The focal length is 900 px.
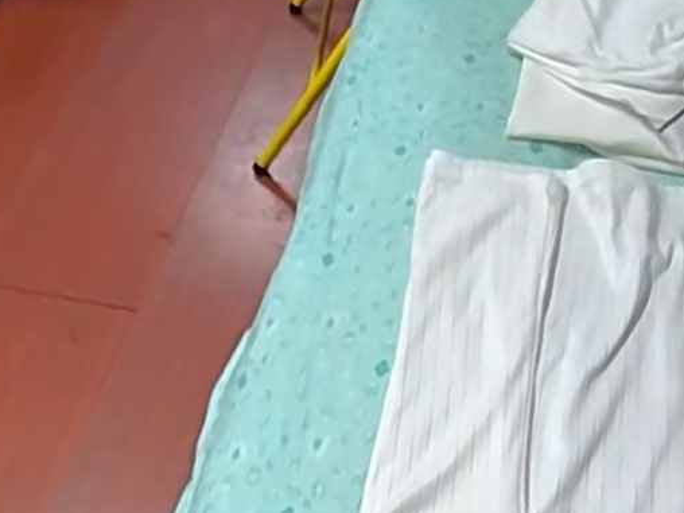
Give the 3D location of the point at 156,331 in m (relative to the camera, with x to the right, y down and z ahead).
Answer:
(-0.277, 0.115, 1.407)

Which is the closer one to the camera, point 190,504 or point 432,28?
point 190,504

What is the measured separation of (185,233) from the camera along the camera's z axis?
5.002 feet

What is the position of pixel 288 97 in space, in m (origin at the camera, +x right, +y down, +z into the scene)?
(-0.093, -0.289, 1.660)

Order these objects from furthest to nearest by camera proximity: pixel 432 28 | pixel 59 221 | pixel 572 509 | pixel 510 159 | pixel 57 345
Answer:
pixel 59 221 → pixel 57 345 → pixel 432 28 → pixel 510 159 → pixel 572 509

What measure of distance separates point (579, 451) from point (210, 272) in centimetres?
96.3

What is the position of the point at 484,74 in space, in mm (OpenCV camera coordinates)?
(128, -163, 794)

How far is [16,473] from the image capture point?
1290 mm

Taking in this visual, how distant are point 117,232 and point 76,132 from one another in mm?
254

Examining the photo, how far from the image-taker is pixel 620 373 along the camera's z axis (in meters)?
0.614

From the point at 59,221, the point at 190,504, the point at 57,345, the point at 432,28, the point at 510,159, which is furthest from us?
the point at 59,221

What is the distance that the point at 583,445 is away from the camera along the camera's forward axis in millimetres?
587

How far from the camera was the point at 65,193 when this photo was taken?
161.2cm

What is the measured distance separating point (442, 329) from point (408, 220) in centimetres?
11.0

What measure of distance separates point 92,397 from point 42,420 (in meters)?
0.072

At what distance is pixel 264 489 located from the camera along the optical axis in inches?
24.67

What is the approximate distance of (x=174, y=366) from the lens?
1366 millimetres

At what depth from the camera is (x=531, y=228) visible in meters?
0.694

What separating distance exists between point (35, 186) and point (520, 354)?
1.207m

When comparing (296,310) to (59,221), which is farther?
(59,221)

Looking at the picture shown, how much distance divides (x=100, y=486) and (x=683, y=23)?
96.4 cm

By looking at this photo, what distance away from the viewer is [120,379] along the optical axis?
1.363 meters

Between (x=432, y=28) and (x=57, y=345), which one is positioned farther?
(x=57, y=345)
